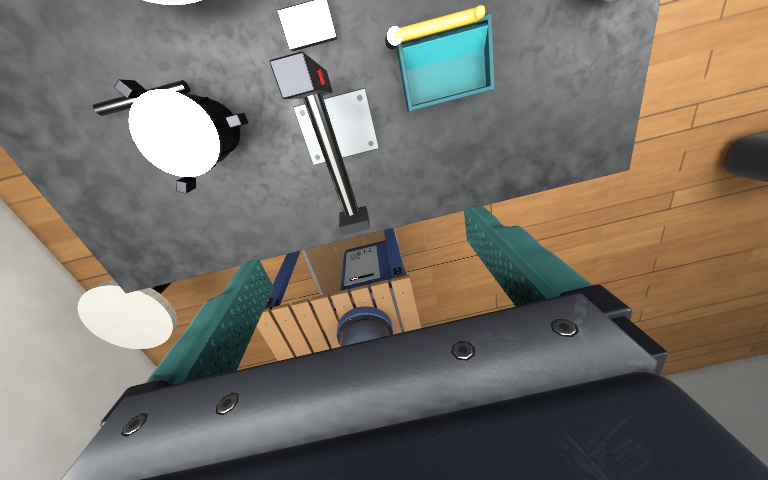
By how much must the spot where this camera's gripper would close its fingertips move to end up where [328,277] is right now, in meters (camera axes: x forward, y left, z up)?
(1.562, 0.330, -0.225)

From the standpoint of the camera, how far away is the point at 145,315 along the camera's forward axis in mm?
1138

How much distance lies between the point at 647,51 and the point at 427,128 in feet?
1.569

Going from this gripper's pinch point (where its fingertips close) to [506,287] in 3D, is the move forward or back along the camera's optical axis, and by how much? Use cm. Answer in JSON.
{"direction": "back", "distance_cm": 4.1}

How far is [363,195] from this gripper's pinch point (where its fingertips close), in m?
0.538

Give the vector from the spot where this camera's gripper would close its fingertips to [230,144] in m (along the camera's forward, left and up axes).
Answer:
(0.377, 0.280, 0.186)

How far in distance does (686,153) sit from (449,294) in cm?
168.3

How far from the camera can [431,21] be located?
1.496 ft

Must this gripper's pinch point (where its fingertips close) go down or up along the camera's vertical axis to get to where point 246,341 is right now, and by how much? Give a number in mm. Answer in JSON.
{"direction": "down", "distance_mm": 38}

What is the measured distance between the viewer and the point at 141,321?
3.771 ft

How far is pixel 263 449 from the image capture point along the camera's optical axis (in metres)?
0.049

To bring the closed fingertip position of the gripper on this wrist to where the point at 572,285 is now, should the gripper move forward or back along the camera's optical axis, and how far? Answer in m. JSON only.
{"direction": "back", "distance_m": 0.071}

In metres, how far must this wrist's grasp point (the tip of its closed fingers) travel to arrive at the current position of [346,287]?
0.899

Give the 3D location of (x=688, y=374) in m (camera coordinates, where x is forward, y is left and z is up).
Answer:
(2.694, -2.936, -1.297)

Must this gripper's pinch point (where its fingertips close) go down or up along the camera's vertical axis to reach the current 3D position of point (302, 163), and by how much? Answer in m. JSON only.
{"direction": "up", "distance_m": 0.178}

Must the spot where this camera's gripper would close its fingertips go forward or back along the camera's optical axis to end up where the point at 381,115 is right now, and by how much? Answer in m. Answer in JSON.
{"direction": "forward", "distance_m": 0.447}

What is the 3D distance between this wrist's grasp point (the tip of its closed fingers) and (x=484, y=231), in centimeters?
6.3

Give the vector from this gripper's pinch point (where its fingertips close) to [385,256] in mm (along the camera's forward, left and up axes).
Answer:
(1002, -17, -63)

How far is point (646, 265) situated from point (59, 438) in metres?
3.850

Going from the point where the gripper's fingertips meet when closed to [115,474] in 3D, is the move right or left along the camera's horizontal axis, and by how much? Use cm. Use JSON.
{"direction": "left", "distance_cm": 3.8}
